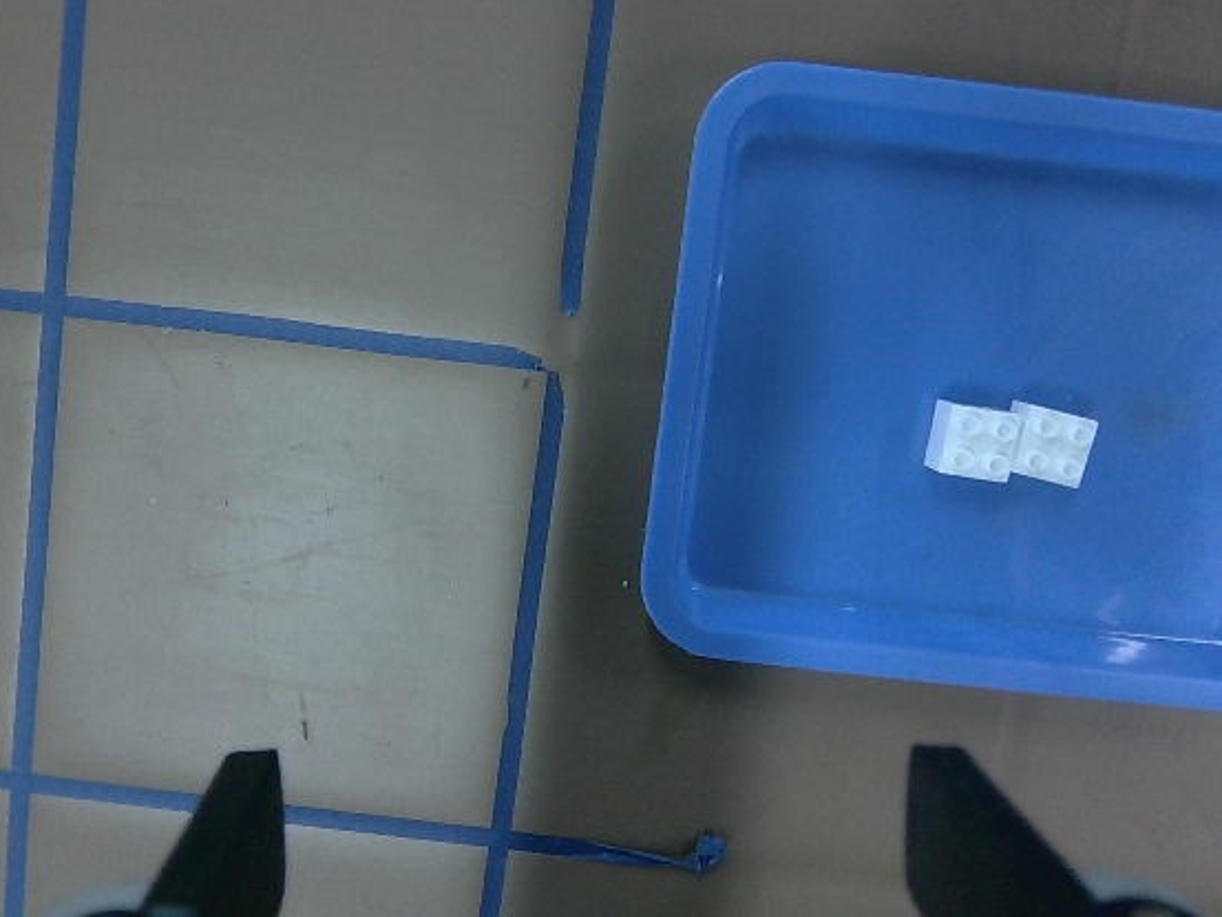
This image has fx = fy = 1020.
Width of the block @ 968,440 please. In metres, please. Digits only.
0.038

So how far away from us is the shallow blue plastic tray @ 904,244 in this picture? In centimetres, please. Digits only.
47.7

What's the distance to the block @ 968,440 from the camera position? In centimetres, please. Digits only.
46.6

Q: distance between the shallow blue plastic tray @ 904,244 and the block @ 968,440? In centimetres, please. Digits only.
9.5

